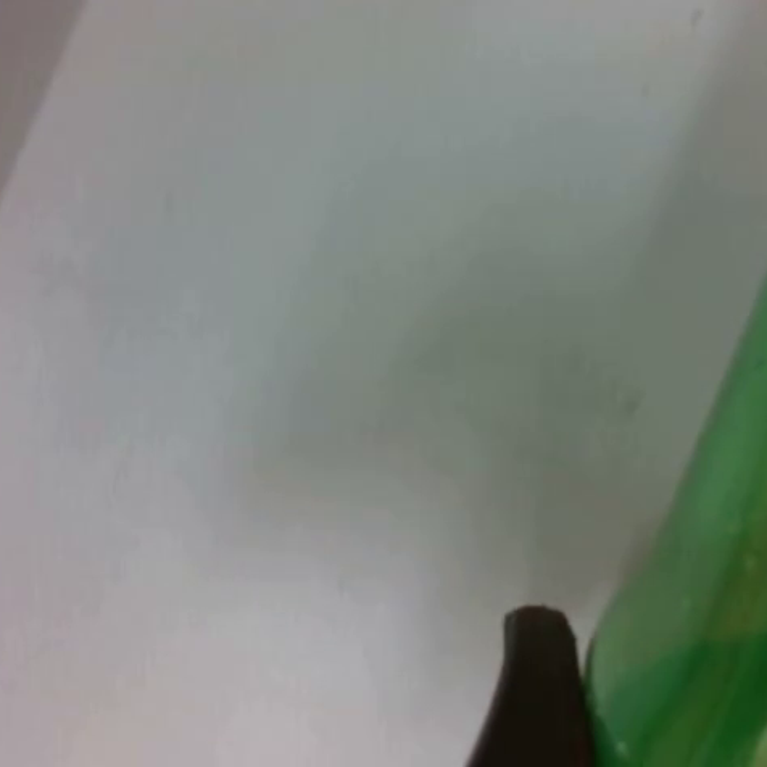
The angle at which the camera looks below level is 81 deg.
